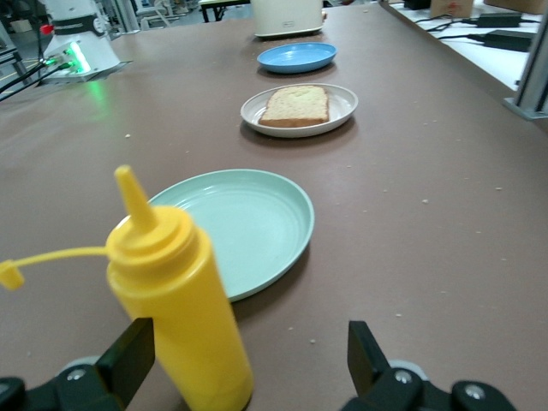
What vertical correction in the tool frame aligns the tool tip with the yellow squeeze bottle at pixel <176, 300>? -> 2.5 centimeters up.
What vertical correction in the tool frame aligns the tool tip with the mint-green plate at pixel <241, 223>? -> 1.9 centimeters up.
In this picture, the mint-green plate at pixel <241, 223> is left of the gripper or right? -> Left.
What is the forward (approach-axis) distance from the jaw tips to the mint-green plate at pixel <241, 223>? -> 20.4 centimeters.
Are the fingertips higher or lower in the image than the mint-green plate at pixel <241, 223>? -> Lower.
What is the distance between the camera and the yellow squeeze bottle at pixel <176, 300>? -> 13.4 centimeters.
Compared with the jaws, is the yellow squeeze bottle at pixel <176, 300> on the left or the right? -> Left.
